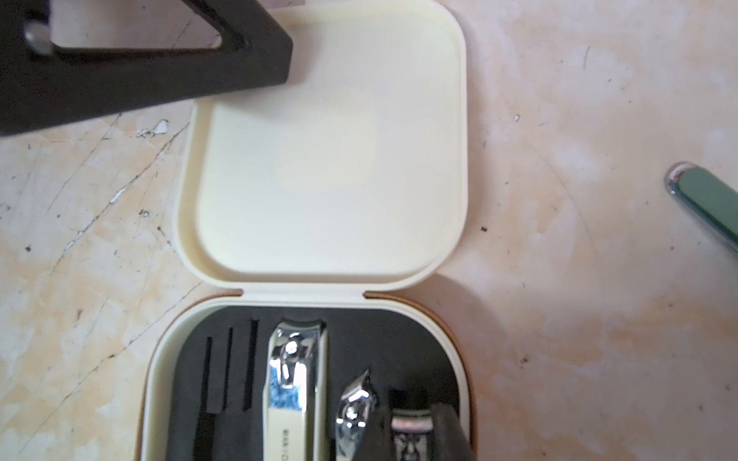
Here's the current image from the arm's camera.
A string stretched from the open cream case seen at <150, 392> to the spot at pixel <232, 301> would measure 4 cm.
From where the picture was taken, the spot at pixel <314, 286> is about 11 cm away.
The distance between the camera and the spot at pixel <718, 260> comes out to 10 cm.
